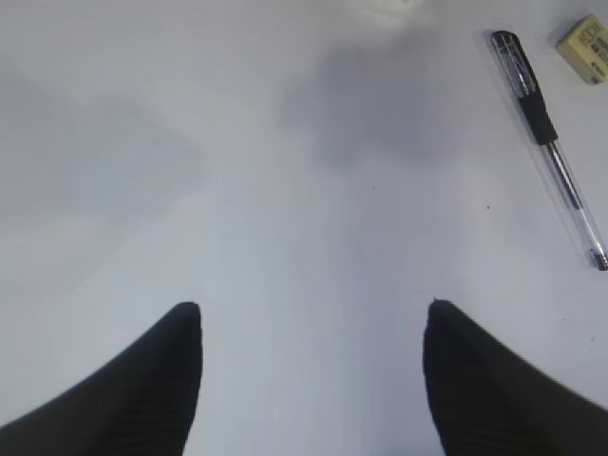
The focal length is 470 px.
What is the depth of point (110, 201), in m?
0.253
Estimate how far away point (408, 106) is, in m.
0.263
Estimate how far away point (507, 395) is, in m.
0.077
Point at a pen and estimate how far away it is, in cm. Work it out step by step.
Location: (505, 42)
Endpoints: (501, 32), (603, 270)
Apparent size = √((603 - 501)² + (270 - 32)²) = 259 px
Actual size ≈ 14.9 cm
Depth = focal length · actual size / apparent size = 470 · 14.9 / 259 = 27.0 cm
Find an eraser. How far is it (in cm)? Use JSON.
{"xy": [583, 47], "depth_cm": 25.8}
